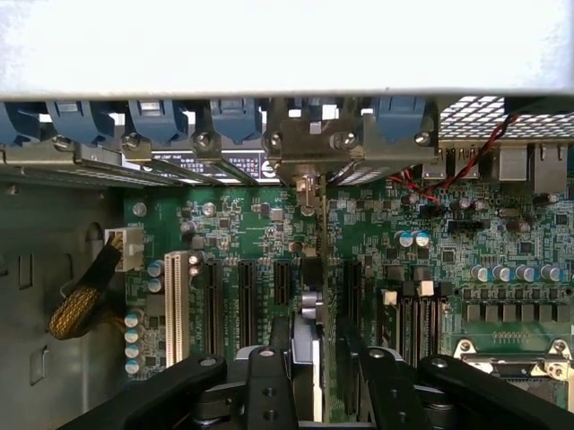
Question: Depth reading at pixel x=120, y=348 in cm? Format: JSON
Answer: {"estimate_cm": 21.5}

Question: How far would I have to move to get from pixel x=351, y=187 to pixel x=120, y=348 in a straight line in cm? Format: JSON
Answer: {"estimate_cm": 17.1}

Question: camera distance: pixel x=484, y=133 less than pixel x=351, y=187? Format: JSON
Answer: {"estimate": true}

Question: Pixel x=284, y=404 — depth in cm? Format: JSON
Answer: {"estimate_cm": 7.7}

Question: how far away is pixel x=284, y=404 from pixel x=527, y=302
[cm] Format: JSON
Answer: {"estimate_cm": 19.0}

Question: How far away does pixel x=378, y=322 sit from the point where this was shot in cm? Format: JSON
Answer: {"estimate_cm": 20.9}

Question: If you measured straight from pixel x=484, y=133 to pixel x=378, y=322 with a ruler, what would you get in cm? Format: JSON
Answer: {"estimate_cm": 11.8}

